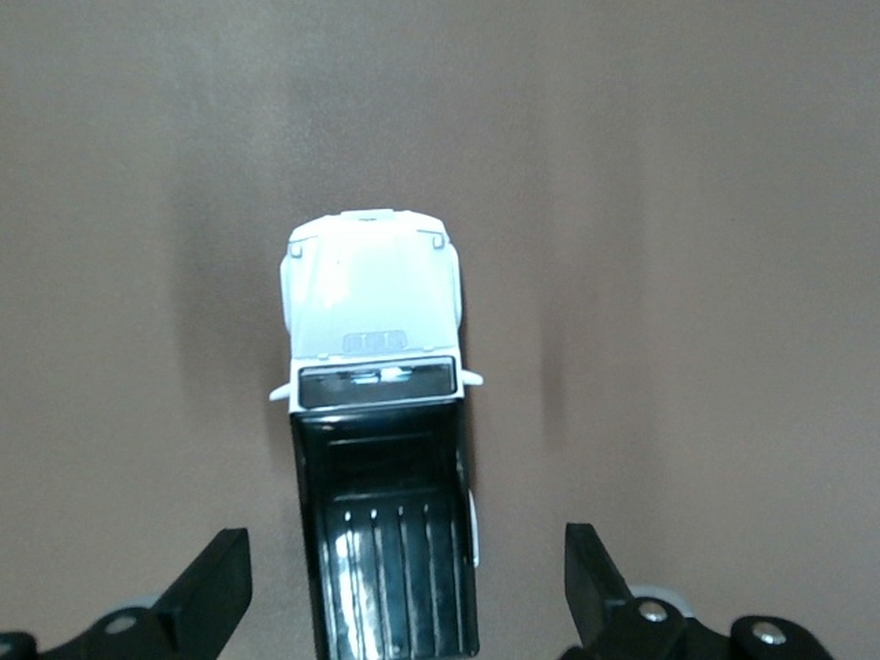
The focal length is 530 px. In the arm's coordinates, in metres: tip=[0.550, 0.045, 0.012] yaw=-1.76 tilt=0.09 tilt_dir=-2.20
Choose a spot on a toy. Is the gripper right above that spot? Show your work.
Toy: at (371, 282)
Going straight down, the gripper lands at: (410, 537)
Gap right in the picture ≈ -0.009 m
Gap up in the picture ≈ 0.078 m
Picture right, in the arm's axes = (cos(yaw), sin(yaw)) = (cos(-1.76), sin(-1.76)) = (-0.188, -0.982)
Picture up, in the arm's axes = (-sin(yaw), cos(yaw)) = (0.982, -0.188)
Move = gap right × picture right + gap up × picture up = -0.009 × (-0.188, -0.982) + 0.078 × (0.982, -0.188) = (0.078, -0.006) m
Target = tip + move = (0.550, 0.045) + (0.078, -0.006) = (0.628, 0.039) m
Distance to move = √(0.078² + (-0.006)²) = 0.078 m
Lined up (within 0.02 m)? 0.078 ≥ 0.02, so no
